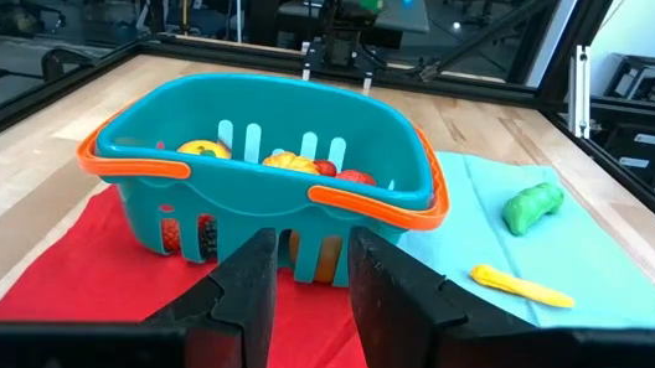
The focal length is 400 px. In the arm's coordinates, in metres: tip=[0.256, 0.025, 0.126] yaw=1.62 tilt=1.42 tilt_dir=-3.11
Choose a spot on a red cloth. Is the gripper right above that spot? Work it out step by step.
Red cloth: at (91, 279)
Where the gripper would land: below the picture
Gap right in the picture ~ -0.123 m
Gap up in the picture ~ 0.118 m
Picture right, in the arm's axes = (cos(yaw), sin(yaw)) = (cos(1.62), sin(1.62)) = (-0.049, 0.999)
Picture up, in the arm's axes = (-sin(yaw), cos(yaw)) = (-0.999, -0.049)
Move = gap right * picture right + gap up * picture up = -0.123 * (-0.049, 0.999) + 0.118 * (-0.999, -0.049) = (-0.112, -0.129) m
Goal = tip + move = (0.256, 0.025) + (-0.112, -0.129) = (0.144, -0.104) m
Length of the move = sqrt((-0.112)**2 + (-0.129)**2) = 0.171 m
Lined up (within 0.02 m)? 0.171 >= 0.02, so no
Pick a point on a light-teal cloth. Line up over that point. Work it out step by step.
Light-teal cloth: at (565, 255)
Where the gripper would land: below the picture
Gap right in the picture ~ 0.257 m
Gap up in the picture ~ 0.186 m
Picture right, in the arm's axes = (cos(yaw), sin(yaw)) = (cos(1.62), sin(1.62)) = (-0.049, 0.999)
Picture up, in the arm's axes = (-sin(yaw), cos(yaw)) = (-0.999, -0.049)
Move = gap right * picture right + gap up * picture up = 0.257 * (-0.049, 0.999) + 0.186 * (-0.999, -0.049) = (-0.198, 0.248) m
Goal = tip + move = (0.256, 0.025) + (-0.198, 0.248) = (0.058, 0.273) m
Length of the move = sqrt((-0.198)**2 + 0.248**2) = 0.317 m
Lined up before moving (within 0.02 m)? 0.317 >= 0.02, so no
